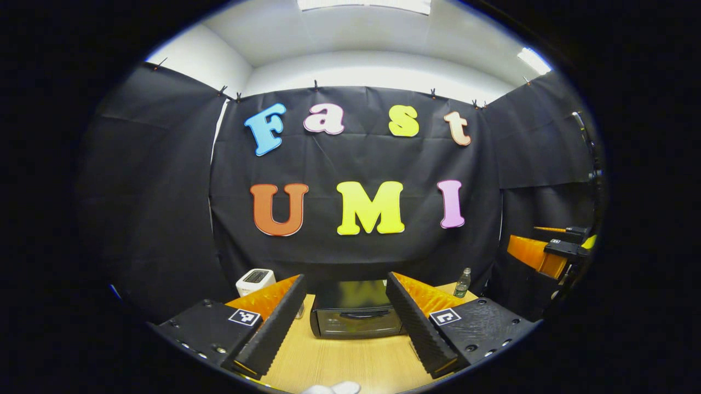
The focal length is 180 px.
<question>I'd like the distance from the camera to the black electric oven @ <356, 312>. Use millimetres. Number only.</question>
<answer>398</answer>
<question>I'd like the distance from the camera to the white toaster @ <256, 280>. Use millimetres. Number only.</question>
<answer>589</answer>
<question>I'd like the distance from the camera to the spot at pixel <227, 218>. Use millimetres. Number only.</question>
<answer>790</answer>
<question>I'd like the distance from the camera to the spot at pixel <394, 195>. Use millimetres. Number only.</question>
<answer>915</answer>
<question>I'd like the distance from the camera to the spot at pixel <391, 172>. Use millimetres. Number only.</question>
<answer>916</answer>
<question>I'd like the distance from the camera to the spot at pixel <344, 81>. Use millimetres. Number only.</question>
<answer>933</answer>
